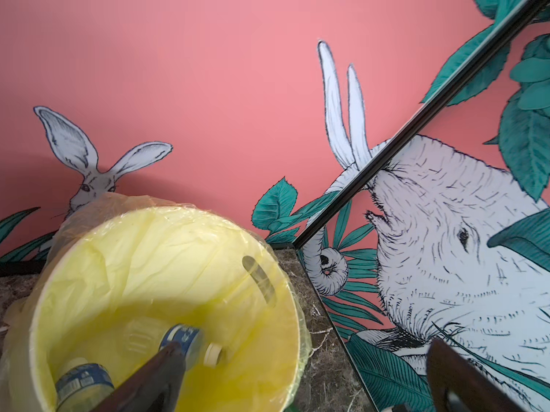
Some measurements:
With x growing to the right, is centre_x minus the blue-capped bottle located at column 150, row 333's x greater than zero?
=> Yes.
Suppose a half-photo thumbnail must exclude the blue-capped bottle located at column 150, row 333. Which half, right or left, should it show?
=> Right.
